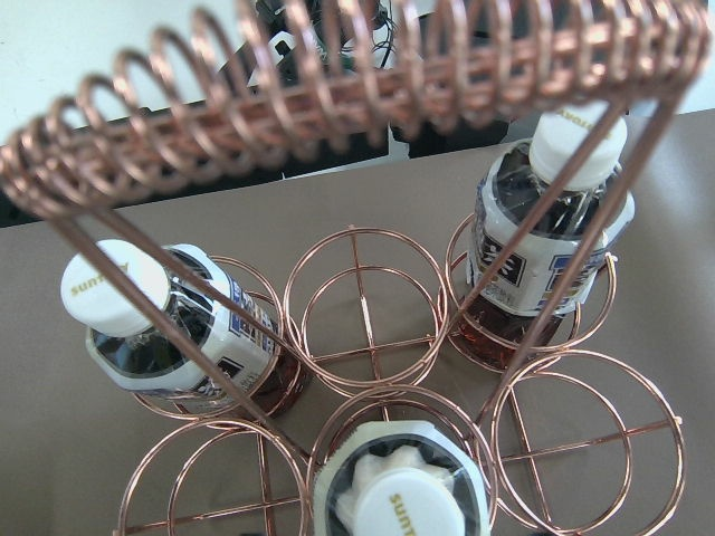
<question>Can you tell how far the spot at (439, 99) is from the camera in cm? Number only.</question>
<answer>7.0</answer>
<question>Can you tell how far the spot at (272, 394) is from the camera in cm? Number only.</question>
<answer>33.7</answer>
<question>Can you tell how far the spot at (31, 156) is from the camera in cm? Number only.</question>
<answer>6.8</answer>
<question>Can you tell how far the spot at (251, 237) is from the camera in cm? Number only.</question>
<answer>41.8</answer>
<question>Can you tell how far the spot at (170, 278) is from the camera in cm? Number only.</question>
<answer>19.1</answer>
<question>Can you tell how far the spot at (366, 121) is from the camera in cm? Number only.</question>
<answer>7.1</answer>
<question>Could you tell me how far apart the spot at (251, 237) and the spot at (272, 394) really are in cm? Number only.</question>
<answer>13.8</answer>
